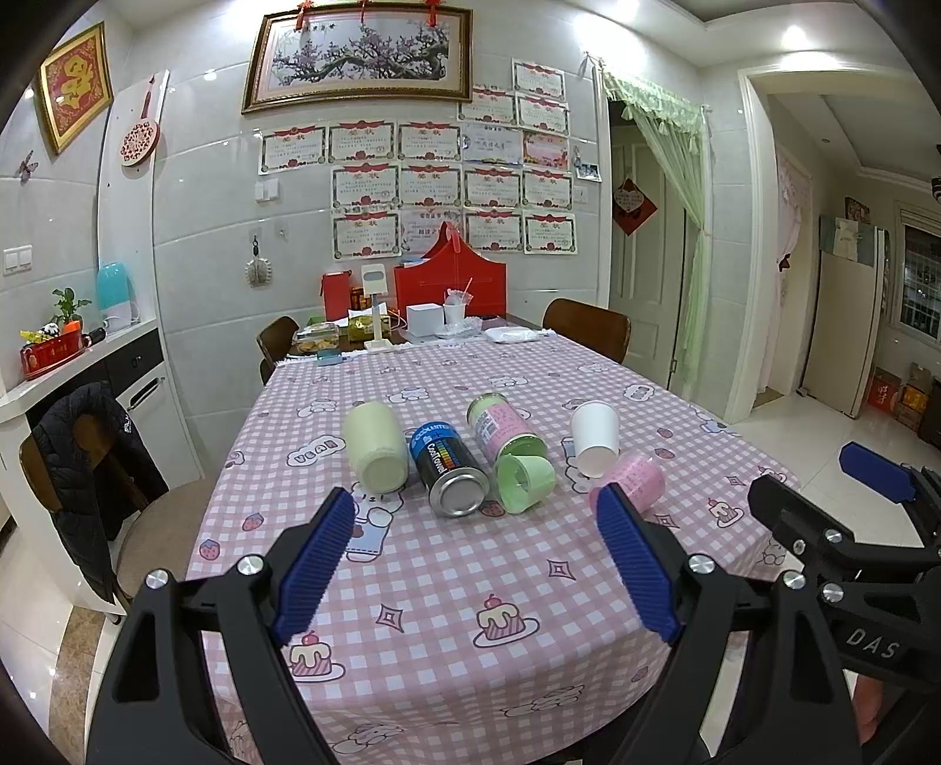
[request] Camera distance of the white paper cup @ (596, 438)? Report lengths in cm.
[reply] I'd say 42.2cm.
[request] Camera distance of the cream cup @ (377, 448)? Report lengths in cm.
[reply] I'd say 38.7cm.
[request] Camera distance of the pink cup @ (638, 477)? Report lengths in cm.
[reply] I'd say 33.8cm.
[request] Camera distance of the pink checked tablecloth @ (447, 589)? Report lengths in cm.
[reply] I'd say 28.5cm.
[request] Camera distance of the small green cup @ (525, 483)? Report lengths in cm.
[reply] I'd say 35.9cm.
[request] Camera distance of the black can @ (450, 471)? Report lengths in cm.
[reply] I'd say 34.9cm.
